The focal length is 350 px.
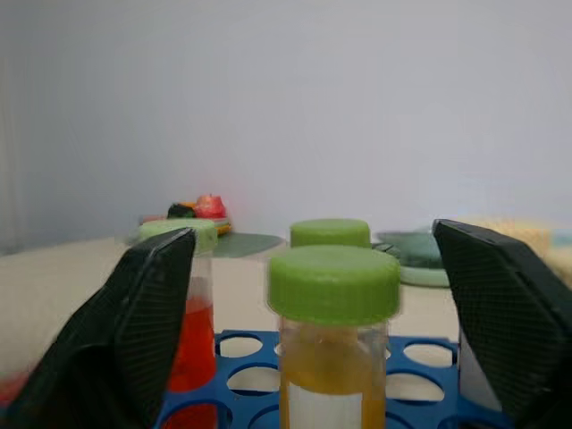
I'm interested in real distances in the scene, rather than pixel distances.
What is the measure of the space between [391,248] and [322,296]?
18.65 inches

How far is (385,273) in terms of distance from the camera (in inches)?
3.20

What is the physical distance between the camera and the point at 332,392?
0.086 metres

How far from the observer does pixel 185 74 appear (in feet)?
2.717

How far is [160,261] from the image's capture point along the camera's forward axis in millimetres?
72

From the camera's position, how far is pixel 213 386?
0.487ft

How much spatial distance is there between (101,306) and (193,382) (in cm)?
10.3

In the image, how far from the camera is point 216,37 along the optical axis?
2.602 ft

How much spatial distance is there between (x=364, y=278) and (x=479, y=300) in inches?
0.97

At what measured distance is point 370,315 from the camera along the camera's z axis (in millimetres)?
80

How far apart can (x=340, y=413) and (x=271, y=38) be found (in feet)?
2.625

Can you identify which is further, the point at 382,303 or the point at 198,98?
the point at 198,98

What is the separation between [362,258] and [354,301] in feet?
0.045

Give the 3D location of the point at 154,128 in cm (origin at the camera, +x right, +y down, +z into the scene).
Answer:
(-31.7, -21.4, 87.8)

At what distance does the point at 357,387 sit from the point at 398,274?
0.096 ft

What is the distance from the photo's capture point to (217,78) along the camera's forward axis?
0.801 meters

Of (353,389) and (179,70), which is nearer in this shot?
(353,389)

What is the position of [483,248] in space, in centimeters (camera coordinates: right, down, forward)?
(4.2, 0.7, 7.3)

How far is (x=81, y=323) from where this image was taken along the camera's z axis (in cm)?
5.9

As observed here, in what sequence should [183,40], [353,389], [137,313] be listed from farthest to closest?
1. [183,40]
2. [353,389]
3. [137,313]

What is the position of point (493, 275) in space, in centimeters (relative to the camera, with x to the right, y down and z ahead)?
(4.2, 1.2, 7.0)

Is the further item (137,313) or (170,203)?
(170,203)

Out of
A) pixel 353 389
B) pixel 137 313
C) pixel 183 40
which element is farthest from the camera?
pixel 183 40
